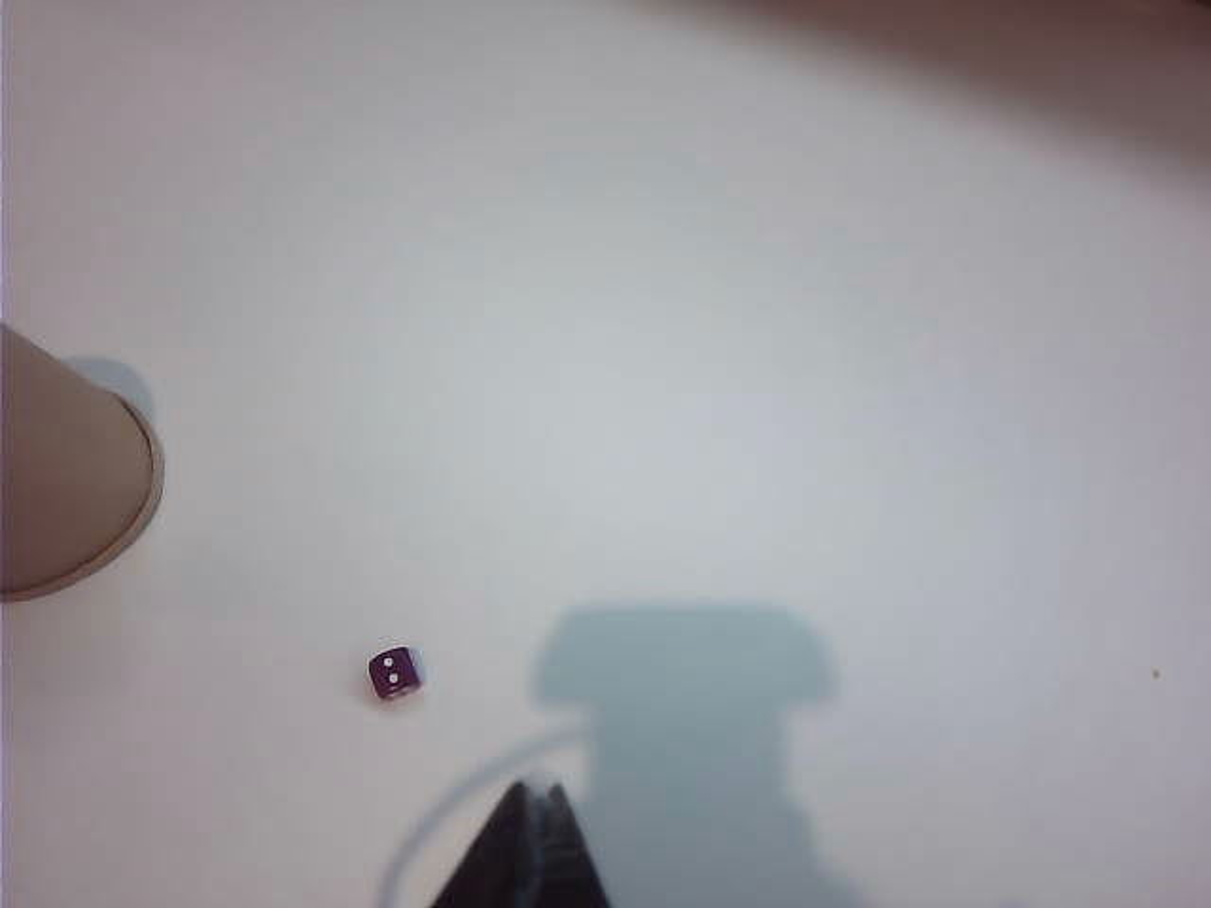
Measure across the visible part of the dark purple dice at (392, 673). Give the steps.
Actual span: about 1.4 cm
Opposite edges: (372, 680), (420, 664)
Span in the image = sqrt((420 - 372)^2 + (680 - 664)^2) = 51 px
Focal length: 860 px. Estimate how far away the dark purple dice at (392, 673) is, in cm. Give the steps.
Depth = focal length * actual span / span in the image = 860 * 1.4 / 51 = 23.6 cm
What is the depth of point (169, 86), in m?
0.354
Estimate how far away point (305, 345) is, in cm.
30.9
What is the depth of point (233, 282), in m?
0.318
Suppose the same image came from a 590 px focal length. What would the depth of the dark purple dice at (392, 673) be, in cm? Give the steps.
Depth = focal length * actual span / span in the image = 590 * 1.4 / 51 = 16.2 cm
